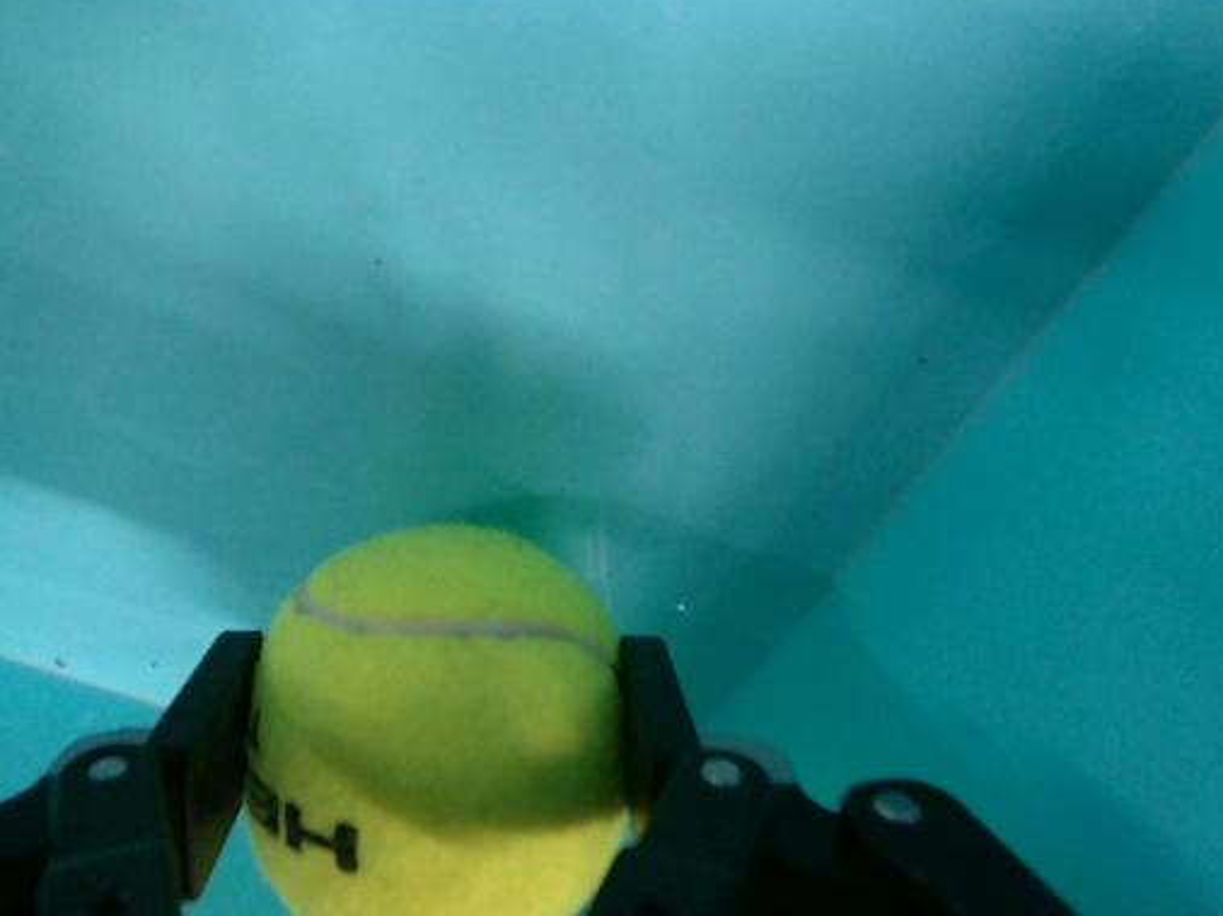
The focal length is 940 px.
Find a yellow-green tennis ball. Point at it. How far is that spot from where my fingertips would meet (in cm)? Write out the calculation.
Where the fingertips would meet: pixel (447, 680), depth: about 16.4 cm
Yellow-green tennis ball: pixel (436, 723), depth: about 12.5 cm
Forward = object depth - fingertip depth = 12.5 - 16.4 = -3.9 cm
Right of the fingertips: about 0.1 cm
Down from the fingertips: about -0.8 cm
Distance = sqrt(forward^2 + right^2 + down^2) = sqrt((-3.9)^2 + 0.1^2 + (-0.8)^2) = 4.0 cm
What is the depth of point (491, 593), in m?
0.14
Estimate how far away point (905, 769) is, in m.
0.15
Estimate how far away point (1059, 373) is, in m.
0.15
